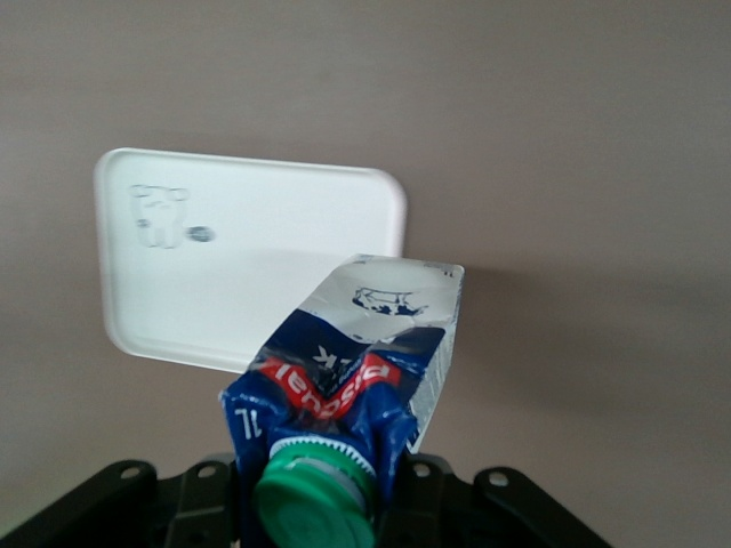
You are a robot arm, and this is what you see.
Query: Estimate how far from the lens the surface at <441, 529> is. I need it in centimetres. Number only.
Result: 10.2
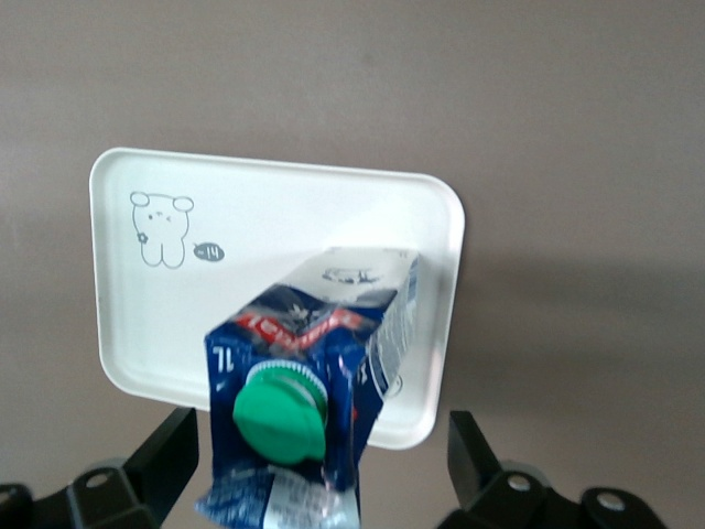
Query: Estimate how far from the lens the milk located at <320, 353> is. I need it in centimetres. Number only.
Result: 15.1
